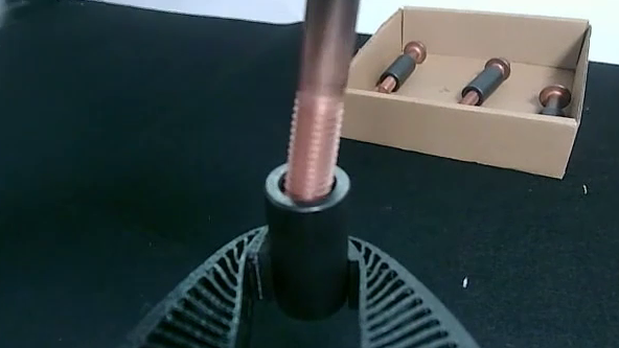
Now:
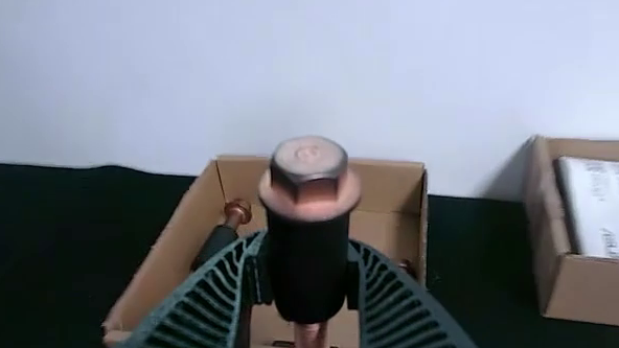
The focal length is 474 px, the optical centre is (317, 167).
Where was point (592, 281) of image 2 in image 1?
out of view
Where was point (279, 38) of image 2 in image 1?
out of view
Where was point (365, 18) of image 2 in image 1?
out of view
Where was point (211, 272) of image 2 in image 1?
on the gripper
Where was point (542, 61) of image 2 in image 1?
out of view
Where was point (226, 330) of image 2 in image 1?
on the gripper
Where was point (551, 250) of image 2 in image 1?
out of view
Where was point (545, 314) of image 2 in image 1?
out of view
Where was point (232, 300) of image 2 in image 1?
on the gripper
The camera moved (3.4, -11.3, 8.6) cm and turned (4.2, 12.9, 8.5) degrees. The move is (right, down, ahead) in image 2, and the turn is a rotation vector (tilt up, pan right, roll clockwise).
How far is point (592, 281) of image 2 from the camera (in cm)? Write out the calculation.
Same point in image 1: out of view, so can't triangulate
Estimated depth ≈ 26.4 cm
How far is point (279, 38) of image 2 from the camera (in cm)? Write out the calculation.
Same point in image 1: out of view, so can't triangulate
Estimated depth ≈ 34.9 cm
